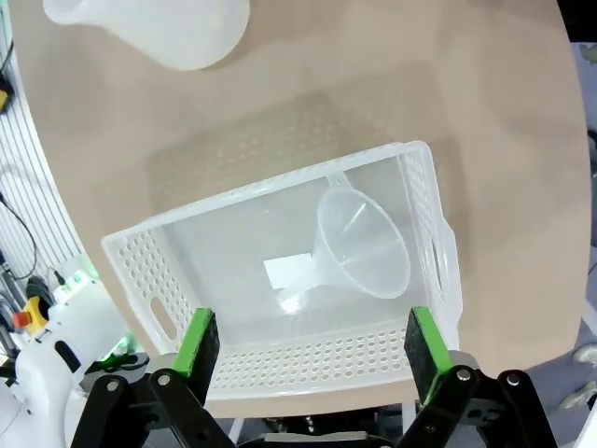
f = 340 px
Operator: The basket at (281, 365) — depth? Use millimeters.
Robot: Close to 350 mm.
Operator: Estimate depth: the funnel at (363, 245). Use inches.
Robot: The camera is 12.6 in from the funnel at (363, 245).
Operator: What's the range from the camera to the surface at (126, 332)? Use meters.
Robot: The camera is 0.578 m from the surface at (126, 332).
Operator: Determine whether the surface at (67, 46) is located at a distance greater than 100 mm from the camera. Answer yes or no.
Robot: yes
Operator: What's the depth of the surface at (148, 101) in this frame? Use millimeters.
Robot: About 295 mm from the camera.
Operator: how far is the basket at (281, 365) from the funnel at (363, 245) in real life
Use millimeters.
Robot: I'd say 160 mm.
